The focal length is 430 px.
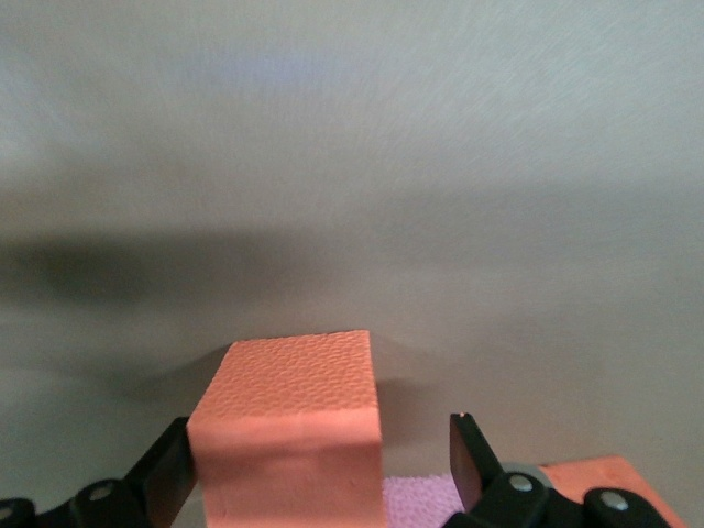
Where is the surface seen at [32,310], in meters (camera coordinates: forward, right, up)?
(0.180, -0.138, -0.019)

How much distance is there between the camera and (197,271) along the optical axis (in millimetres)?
178

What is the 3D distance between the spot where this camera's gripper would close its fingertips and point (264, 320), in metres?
0.050

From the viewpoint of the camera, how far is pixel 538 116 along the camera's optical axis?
0.166 m

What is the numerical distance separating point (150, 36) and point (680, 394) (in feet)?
0.899

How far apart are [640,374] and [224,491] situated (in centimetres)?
18.5

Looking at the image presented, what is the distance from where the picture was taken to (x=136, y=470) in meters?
0.114

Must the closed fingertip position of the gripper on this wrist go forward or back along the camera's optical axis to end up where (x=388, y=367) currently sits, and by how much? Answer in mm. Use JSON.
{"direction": "forward", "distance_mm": 27}

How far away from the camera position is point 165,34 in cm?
15.6

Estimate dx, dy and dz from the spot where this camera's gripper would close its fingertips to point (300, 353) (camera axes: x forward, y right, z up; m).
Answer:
(0.005, -0.010, 0.025)

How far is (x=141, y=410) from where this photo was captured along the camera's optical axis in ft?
0.634

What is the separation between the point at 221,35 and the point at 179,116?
3.4 cm

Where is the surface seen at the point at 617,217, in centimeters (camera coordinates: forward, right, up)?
(17.6, 11.0, 2.0)

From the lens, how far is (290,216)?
0.569 ft

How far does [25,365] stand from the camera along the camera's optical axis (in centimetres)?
18.6

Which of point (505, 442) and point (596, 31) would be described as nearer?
point (596, 31)

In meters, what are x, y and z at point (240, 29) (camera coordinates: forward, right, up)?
(0.156, -0.042, 0.088)

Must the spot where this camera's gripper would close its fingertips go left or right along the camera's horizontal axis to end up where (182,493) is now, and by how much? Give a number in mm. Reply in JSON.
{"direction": "left", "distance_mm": 43}

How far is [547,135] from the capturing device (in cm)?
16.8

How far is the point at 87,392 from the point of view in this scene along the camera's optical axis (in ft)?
0.624

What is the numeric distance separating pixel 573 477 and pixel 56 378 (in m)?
0.241

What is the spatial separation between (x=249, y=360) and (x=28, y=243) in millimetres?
104

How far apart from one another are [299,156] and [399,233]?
0.051 metres

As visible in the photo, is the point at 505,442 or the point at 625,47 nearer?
the point at 625,47
